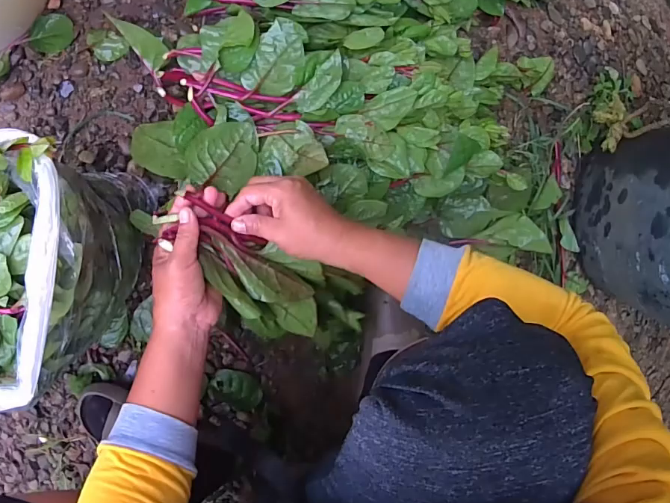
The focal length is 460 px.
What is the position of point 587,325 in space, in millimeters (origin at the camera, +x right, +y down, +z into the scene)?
(211, 59, 330)

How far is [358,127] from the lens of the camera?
0.518m

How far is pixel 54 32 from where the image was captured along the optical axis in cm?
48.5

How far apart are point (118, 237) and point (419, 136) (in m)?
0.375

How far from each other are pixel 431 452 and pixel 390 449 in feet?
0.096

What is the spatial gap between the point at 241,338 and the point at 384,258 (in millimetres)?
273

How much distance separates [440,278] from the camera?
388 mm

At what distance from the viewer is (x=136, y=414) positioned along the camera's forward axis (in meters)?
0.346

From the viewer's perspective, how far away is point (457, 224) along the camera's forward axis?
2.075ft

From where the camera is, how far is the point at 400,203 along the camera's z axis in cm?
57.6

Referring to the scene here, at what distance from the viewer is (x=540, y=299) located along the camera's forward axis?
1.132 ft

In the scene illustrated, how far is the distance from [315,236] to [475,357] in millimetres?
213

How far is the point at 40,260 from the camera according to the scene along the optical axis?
0.296 m

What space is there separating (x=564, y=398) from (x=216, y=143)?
41.1 centimetres

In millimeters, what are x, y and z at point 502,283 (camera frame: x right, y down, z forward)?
(140, 26, 359)

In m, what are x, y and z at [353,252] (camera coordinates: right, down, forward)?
(0.016, 0.001, 0.417)

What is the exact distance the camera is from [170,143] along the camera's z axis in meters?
0.501
